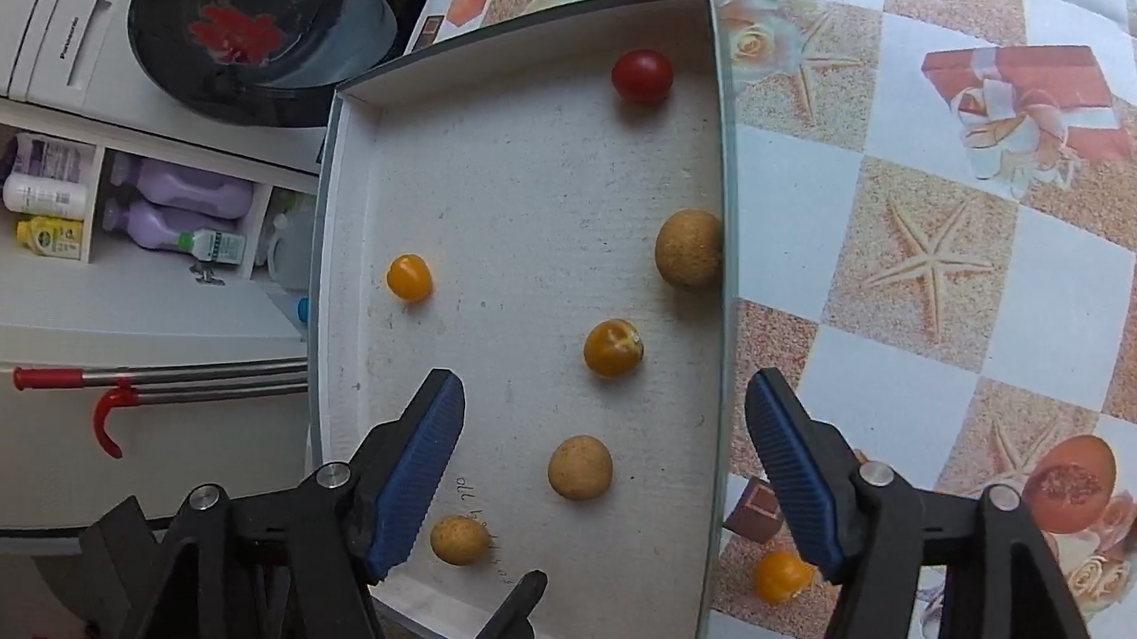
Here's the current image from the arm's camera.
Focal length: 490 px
To centre the yellow-orange cherry tomato at (783,577) by extending the frame, which side should I extend, right or left?
right

Which direction, right or left, would you tug the yellow-orange cherry tomato at (783,577) to get it nearer the middle of the image?
left

Were the photo printed and hung upside down on a wall, which of the yellow-orange cherry tomato at (783,577) or the orange-yellow tomato at (613,346) would be seen nearer the floor?
the orange-yellow tomato

